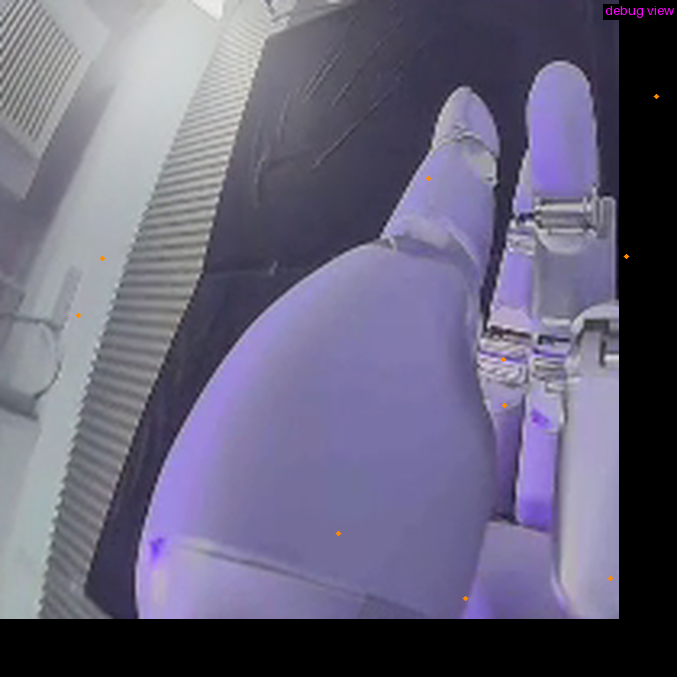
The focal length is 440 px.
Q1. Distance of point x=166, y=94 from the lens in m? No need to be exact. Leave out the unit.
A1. 1.9

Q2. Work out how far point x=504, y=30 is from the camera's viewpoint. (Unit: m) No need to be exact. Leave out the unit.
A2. 0.9

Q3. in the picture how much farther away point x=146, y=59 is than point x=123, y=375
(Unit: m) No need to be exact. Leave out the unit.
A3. 0.8

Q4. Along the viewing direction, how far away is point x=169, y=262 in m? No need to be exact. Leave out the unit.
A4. 1.4

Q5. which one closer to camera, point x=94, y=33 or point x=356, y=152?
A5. point x=356, y=152

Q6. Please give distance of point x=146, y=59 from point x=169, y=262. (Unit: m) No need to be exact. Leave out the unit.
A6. 1.3

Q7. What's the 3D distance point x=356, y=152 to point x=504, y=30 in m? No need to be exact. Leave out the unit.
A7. 0.4

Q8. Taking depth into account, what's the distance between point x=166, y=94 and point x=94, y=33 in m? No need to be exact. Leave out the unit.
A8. 0.6

